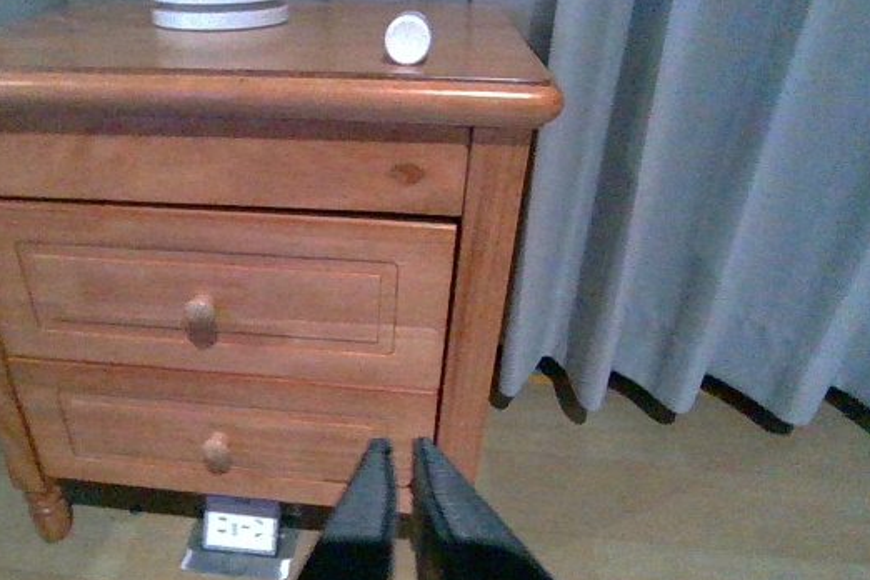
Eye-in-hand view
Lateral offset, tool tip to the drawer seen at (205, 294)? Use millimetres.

119 millimetres left

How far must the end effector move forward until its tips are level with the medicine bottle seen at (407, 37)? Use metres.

0.398 metres

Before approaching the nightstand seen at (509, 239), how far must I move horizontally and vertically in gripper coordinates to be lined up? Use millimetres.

109 millimetres right, 121 millimetres down

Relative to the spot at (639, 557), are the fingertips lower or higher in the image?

Higher

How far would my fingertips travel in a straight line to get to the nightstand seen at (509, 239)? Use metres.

0.395 metres

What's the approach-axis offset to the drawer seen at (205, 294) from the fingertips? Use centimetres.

39.2 centimetres

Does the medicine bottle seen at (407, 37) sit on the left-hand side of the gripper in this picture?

No

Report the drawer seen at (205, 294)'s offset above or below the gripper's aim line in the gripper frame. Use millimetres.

184 millimetres down

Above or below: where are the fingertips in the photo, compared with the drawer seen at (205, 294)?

Below

